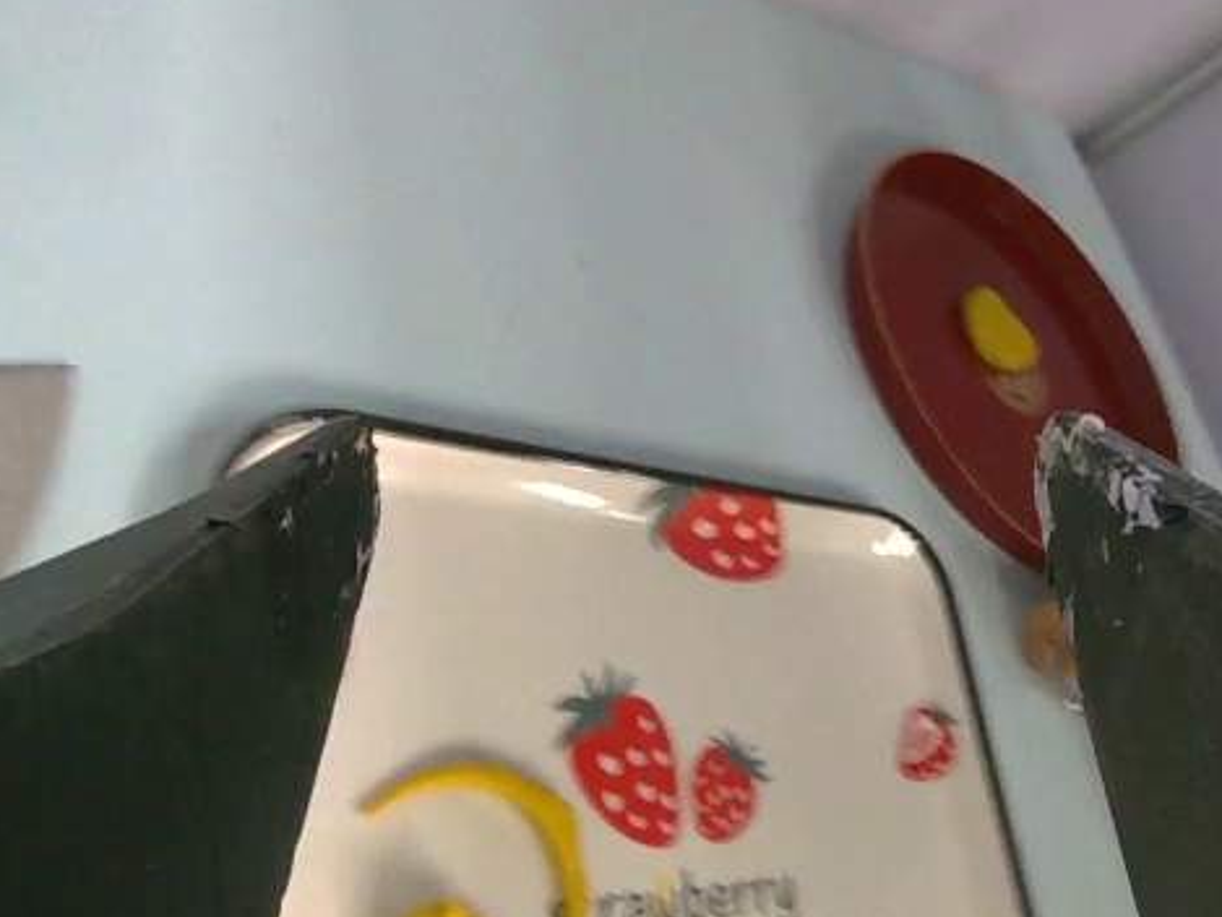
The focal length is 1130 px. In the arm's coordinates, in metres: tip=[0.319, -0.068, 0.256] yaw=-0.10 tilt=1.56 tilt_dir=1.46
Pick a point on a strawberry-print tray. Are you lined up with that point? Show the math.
Strawberry-print tray: at (673, 642)
Going straight down, the gripper lands at: (176, 838)
Gap right in the image ≈ 0.166 m
Gap up in the image ≈ 0.099 m
Image right, in the arm's axes = (cos(yaw), sin(yaw)) = (cos(-0.10), sin(-0.10)) = (0.995, -0.100)
Image up, in the arm's axes = (-sin(yaw), cos(yaw)) = (0.100, 0.995)
Move = gap right * image right + gap up * image up = 0.166 * (0.995, -0.100) + 0.099 * (0.100, 0.995) = (0.175, 0.082) m
New position = tip + move = (0.319, -0.068) + (0.175, 0.082) = (0.494, 0.014) m
Length of the move = sqrt(0.175^2 + 0.082^2) = 0.193 m
Lined up (within 0.02 m)? 0.193 >= 0.02, so no
